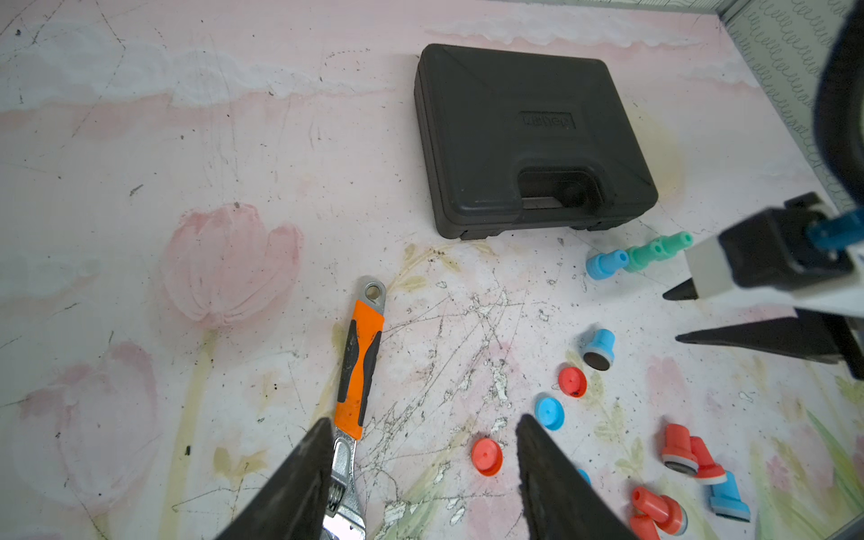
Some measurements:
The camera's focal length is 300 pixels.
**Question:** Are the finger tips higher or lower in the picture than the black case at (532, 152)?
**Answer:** Lower.

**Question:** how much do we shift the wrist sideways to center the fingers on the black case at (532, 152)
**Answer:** Right: 4.0 in.

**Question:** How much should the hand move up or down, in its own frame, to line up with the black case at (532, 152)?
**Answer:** Up: 1.8 in.

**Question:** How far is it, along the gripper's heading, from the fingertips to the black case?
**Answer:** 9.5 in.

